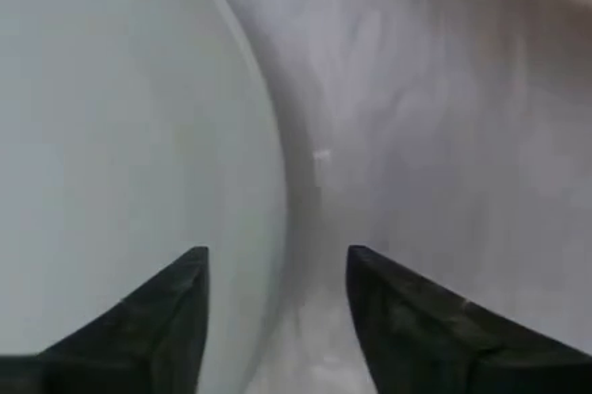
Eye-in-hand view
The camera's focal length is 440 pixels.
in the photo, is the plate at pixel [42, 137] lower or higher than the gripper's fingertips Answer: Higher.
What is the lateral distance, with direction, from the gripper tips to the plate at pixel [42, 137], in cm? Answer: 7.9 centimeters to the left.
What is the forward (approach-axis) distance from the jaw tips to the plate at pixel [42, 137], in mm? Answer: 53 millimeters.
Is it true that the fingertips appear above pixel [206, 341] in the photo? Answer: Yes.
